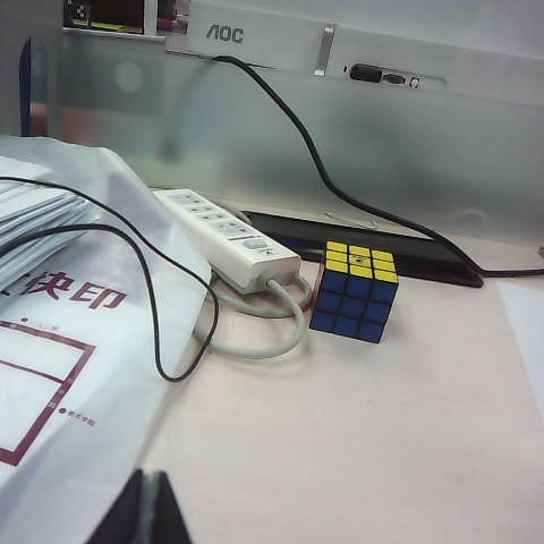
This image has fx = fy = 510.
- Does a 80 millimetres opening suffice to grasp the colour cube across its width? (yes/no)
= Yes
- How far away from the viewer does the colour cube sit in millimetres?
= 405
